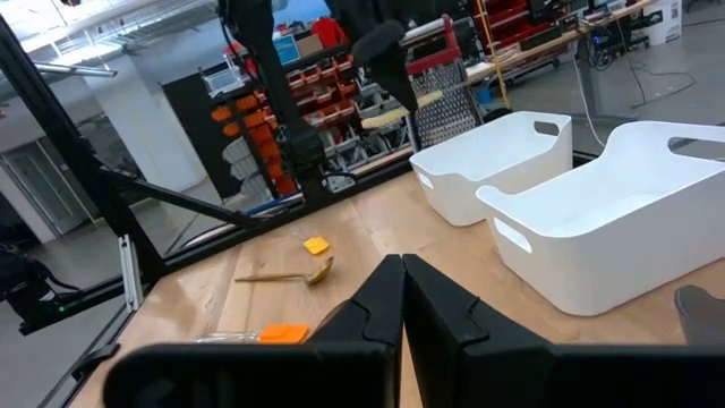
Operator: For the surface at column 62, row 130 and the surface at column 534, row 107, which is farther from the camera?
Robot: The surface at column 534, row 107
Operator: Which of these two is further from the camera: the surface at column 590, row 328, the surface at column 530, row 42?
Robot: The surface at column 530, row 42
Operator: Tell me how far into the scene the surface at column 560, row 132 sits, measured from the camera. A rough figure will do.
Robot: Approximately 0.5 m
Operator: Give me the depth of the surface at column 238, row 136. A rough figure will do.
Robot: Approximately 2.7 m
